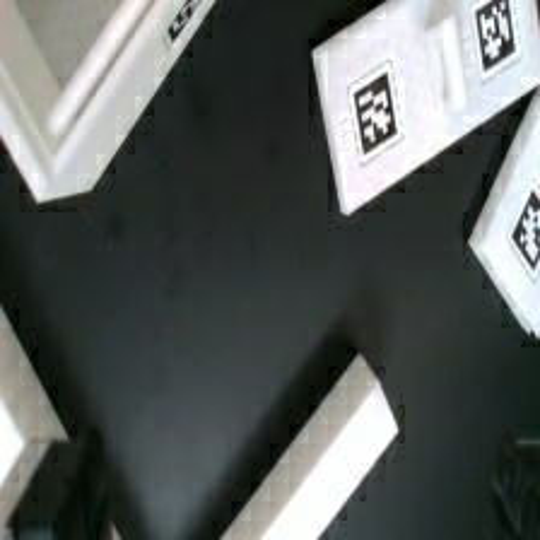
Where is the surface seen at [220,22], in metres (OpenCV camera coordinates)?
(-0.029, -0.075, 0.209)

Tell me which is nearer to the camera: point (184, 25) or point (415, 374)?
point (184, 25)

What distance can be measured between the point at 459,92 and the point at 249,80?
0.363 feet

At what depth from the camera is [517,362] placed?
25.0cm

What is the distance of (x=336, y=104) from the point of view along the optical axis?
0.207 m

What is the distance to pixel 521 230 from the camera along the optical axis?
0.227 meters

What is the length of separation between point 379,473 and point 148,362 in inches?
5.86

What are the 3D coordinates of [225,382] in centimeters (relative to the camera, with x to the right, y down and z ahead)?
(-2.9, 3.9, 22.7)

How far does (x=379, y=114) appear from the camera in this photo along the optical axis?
0.691 feet

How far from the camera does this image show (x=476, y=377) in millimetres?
247

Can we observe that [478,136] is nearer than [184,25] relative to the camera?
No

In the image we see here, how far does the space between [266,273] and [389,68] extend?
0.308ft

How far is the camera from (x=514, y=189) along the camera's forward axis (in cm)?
22.4

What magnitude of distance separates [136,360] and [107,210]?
0.050 m

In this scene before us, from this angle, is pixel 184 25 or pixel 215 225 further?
pixel 215 225

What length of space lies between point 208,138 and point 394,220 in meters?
0.113

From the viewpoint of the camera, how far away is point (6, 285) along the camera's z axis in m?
0.207

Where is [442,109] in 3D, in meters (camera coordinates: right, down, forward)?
(0.094, -0.049, 0.213)

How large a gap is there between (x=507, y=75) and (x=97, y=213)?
0.767 ft

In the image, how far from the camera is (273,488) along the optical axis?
217 millimetres

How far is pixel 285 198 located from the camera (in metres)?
0.222
